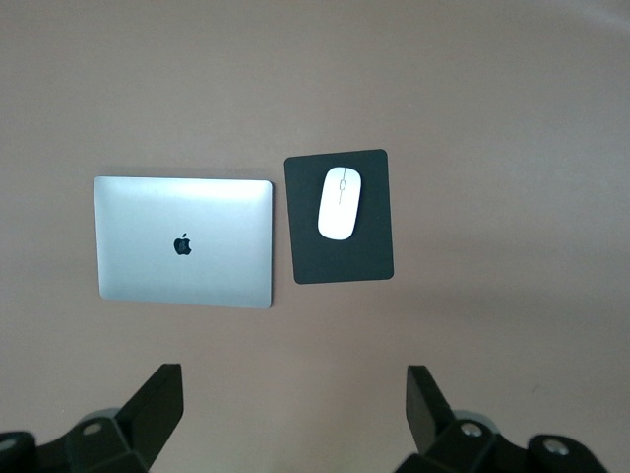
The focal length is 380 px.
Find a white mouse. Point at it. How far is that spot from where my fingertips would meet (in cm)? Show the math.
Where the fingertips would meet: pixel (294, 385), depth ≈ 16.4 cm
White mouse: pixel (342, 184), depth ≈ 58.9 cm
Ahead = object depth − fingertip depth = 58.9 − 16.4 = 42.5 cm
Right of the fingertips ≈ 4.7 cm
Down from the fingertips ≈ -14.8 cm
Straight-line distance = √(ahead² + right² + down²) = √(42.5² + 4.7² + (-14.8)²) = 45.2 cm
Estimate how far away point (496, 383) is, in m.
0.633
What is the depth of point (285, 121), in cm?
60.3
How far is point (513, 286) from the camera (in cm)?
61.0
